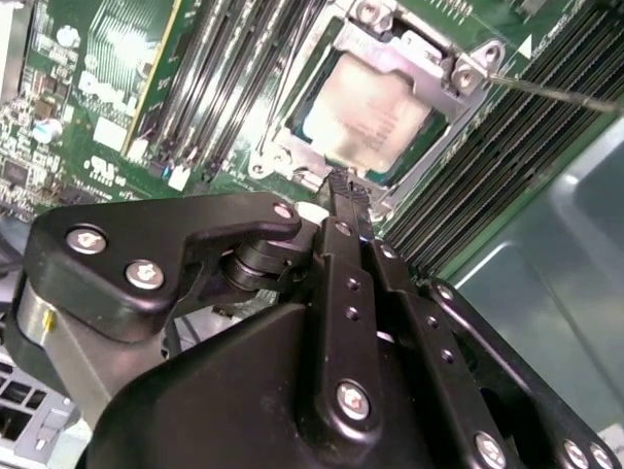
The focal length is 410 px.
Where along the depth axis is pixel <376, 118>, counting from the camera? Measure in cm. 16.8 cm
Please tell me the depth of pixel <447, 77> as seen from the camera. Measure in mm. 164 mm
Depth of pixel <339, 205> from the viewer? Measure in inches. 5.5 in
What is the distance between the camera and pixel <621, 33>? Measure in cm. 15.1 cm
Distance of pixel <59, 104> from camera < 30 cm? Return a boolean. true
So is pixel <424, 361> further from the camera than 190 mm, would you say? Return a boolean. false
